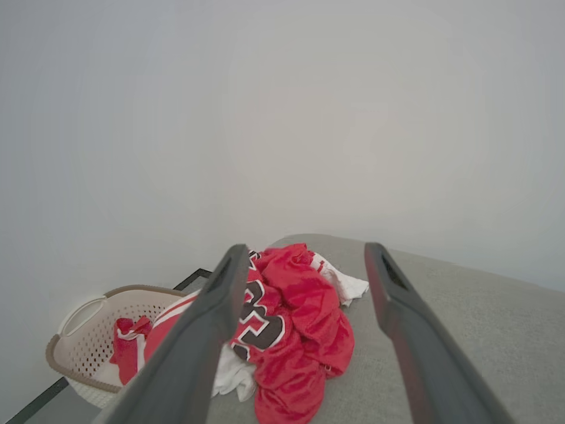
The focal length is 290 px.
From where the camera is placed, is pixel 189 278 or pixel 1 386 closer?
pixel 1 386

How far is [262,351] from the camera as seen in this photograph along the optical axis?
0.874ft

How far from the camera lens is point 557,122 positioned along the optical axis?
1.435 ft

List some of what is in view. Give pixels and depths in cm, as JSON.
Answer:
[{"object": "basket", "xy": [86, 341], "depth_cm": 64.7}, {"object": "garment", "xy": [295, 330], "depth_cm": 27.8}]

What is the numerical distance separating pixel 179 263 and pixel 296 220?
0.417 m

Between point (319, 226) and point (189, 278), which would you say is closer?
point (319, 226)

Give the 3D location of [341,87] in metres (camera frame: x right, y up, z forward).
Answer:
(0.116, 0.247, 0.561)

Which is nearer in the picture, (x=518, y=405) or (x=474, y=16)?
(x=518, y=405)

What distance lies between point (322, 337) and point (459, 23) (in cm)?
53.7

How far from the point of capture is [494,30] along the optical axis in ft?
1.409

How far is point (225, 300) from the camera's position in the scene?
0.271 ft

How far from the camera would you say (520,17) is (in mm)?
408

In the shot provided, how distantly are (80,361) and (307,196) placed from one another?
1.977 feet

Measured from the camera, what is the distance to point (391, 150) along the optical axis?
574 mm

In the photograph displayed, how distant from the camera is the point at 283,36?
0.564 metres

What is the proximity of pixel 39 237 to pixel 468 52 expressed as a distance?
83.0cm

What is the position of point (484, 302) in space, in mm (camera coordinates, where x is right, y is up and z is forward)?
(274, -125, 368)

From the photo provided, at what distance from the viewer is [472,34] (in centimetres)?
44.3
